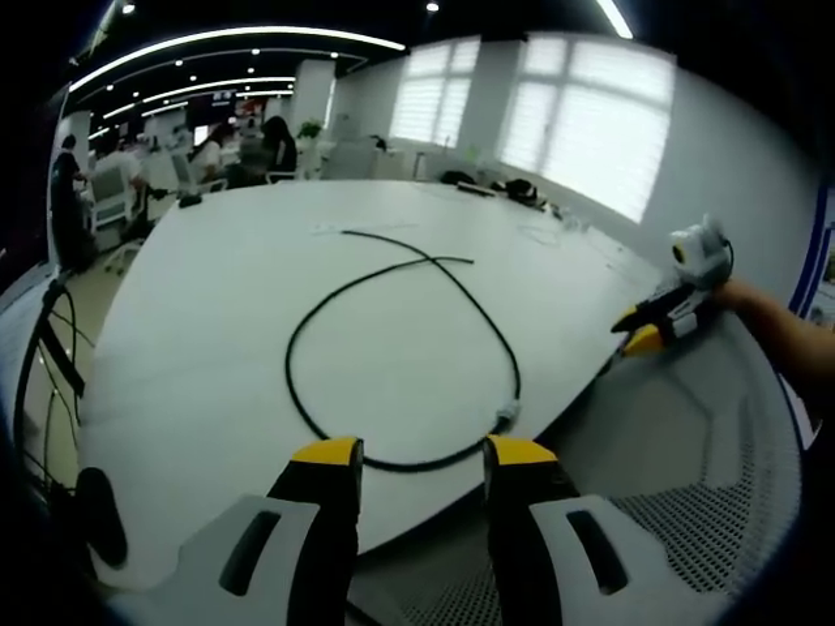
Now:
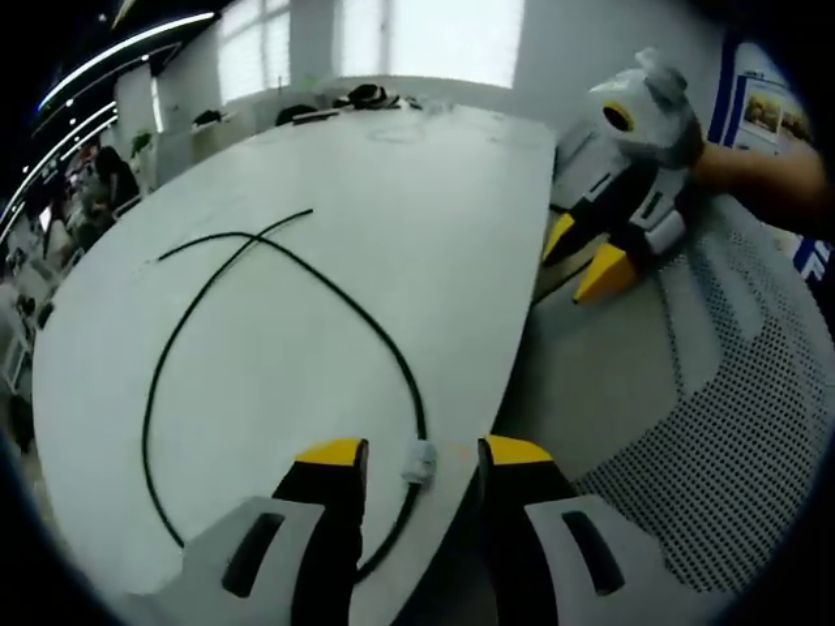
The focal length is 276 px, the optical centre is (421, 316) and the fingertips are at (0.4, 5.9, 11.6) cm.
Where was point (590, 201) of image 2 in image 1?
[649, 302]
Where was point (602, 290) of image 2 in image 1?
[641, 350]
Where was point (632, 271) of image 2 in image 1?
[661, 345]
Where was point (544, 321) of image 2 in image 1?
[603, 384]
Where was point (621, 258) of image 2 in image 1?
[655, 333]
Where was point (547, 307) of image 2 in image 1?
[608, 376]
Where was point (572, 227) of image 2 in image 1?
[634, 313]
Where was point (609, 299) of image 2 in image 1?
[648, 367]
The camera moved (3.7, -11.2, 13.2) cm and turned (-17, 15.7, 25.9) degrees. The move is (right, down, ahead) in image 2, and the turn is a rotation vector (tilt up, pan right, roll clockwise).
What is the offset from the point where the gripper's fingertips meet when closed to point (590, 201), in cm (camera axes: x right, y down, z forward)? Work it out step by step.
Same point in image 1: (649, 302)
Lens distortion: too large to triangulate
Depth ≈ 18.0 cm
Right of the camera ≈ 13.7 cm
Down from the camera ≈ -9.3 cm
From the fingertips = (right, down, depth) - fingertips = (13.7, -9.3, 18.0) - (0.4, 5.9, 11.6) = (13.3, -15.2, 6.4) cm
Is that point where the fingertips would close? no
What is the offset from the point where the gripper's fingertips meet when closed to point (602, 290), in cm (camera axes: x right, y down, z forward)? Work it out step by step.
Same point in image 1: (641, 350)
Lens distortion: too large to triangulate
Depth ≈ 15.9 cm
Right of the camera ≈ 12.3 cm
Down from the camera ≈ -1.8 cm
From the fingertips = (right, down, depth) - fingertips = (12.3, -1.8, 15.9) - (0.4, 5.9, 11.6) = (11.9, -7.7, 4.3) cm
Is that point where the fingertips would close? no
